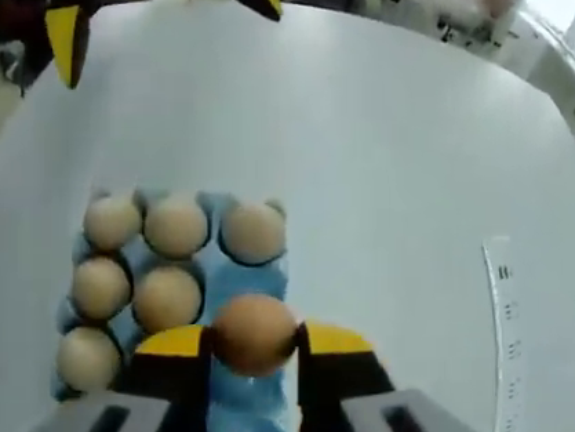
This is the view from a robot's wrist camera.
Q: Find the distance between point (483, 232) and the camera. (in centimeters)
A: about 24 cm
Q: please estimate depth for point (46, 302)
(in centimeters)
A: about 14 cm
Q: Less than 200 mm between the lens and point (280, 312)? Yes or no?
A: yes
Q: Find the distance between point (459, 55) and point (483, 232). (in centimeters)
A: about 30 cm
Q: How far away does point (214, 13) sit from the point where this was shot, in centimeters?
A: about 26 cm
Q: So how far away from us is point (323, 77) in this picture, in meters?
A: about 0.26 m
